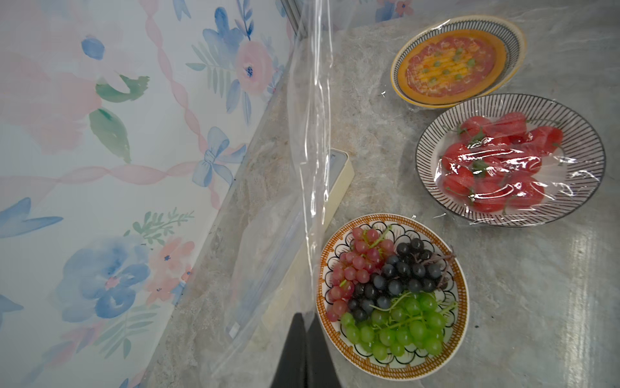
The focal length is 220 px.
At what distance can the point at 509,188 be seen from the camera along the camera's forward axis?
280mm

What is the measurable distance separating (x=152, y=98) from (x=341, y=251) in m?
0.452

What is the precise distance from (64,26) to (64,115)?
0.392ft

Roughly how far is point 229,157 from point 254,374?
458mm

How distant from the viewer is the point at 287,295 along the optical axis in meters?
0.393

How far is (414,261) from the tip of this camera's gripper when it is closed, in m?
0.253

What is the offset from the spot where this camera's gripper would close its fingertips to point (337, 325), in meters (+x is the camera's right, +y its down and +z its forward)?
(0.046, 0.124, 0.219)

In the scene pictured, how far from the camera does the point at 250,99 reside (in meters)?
0.616

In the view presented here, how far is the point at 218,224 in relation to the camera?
0.542 meters

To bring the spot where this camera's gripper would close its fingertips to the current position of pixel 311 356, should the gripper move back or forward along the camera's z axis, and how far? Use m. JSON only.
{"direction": "back", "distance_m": 0.027}

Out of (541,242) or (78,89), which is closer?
(541,242)

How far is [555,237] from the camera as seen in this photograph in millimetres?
273

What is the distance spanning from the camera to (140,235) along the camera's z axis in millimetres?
442

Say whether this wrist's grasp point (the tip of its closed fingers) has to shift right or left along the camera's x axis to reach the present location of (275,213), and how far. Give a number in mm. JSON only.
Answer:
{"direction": "left", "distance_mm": 64}

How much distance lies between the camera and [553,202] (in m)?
0.262

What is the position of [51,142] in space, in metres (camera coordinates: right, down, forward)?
(-0.383, -0.079, 0.326)

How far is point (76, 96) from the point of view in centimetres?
34.0

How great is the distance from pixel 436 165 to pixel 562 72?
0.245m

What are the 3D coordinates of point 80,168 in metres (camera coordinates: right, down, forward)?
(-0.369, -0.044, 0.355)

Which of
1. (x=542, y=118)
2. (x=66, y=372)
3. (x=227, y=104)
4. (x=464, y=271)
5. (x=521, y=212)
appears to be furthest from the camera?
(x=227, y=104)

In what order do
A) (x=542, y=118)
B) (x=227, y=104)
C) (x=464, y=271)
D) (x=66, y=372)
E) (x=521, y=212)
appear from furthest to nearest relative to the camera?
(x=227, y=104)
(x=66, y=372)
(x=542, y=118)
(x=464, y=271)
(x=521, y=212)

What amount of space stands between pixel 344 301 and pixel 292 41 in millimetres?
745

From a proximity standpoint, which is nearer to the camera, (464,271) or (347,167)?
(464,271)

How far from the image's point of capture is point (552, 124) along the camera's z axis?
1.017ft

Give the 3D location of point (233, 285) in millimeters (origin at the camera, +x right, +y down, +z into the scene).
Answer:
(-149, 171, 451)

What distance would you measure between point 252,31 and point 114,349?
29.87 inches
